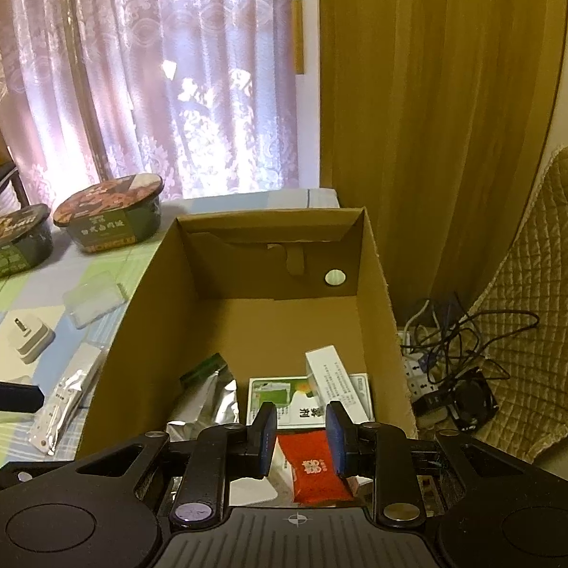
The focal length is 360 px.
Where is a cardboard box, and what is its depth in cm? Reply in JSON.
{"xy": [235, 286], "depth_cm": 43.6}
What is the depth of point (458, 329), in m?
0.734
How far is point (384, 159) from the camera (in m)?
0.611
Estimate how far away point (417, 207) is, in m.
0.693
